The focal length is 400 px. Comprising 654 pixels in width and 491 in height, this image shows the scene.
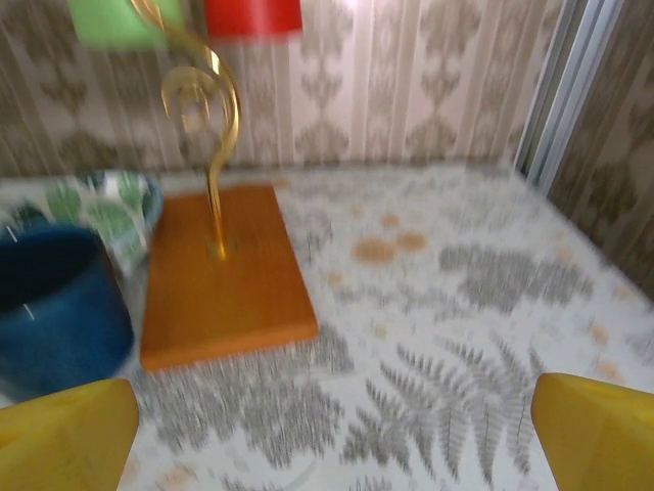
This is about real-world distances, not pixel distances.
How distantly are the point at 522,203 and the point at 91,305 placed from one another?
423 mm

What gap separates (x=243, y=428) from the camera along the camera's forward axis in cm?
23.8

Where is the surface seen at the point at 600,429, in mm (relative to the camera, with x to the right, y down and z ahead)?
(50, 34, 72)

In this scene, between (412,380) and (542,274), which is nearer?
(412,380)

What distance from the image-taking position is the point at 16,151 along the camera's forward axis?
1.528 feet

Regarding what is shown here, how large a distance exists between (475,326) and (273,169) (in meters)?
0.312

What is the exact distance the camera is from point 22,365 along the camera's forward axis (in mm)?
213

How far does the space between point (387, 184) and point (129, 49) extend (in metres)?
0.316

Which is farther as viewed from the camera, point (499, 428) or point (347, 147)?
point (347, 147)

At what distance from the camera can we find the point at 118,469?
8.7cm

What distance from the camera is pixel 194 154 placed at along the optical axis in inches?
19.42

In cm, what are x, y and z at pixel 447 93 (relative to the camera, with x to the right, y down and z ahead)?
(14.2, -18.4, 48.3)

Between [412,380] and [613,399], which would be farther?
[412,380]

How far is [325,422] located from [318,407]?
11 mm

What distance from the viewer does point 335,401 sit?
253 mm

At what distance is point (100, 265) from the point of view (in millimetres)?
227

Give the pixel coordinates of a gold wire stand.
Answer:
[231,121]

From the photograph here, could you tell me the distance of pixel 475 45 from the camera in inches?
17.83
